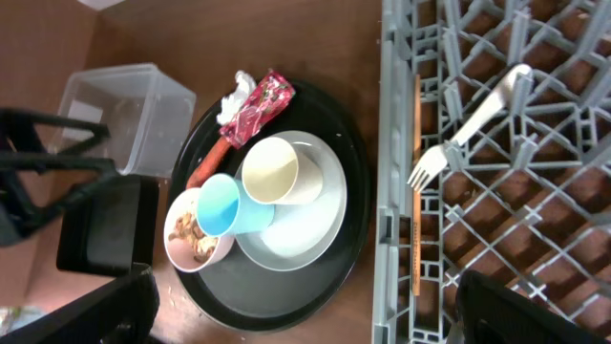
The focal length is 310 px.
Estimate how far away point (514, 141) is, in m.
0.30
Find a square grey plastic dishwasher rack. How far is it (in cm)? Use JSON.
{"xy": [516, 201], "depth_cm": 29.9}
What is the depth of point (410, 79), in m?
0.34
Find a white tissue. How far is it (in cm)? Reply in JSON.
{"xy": [232, 101], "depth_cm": 48.7}
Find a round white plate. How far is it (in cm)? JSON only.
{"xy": [287, 247], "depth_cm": 41.7}
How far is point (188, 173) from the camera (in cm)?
54.8
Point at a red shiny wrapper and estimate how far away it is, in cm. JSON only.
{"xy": [270, 96], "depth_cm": 46.1}
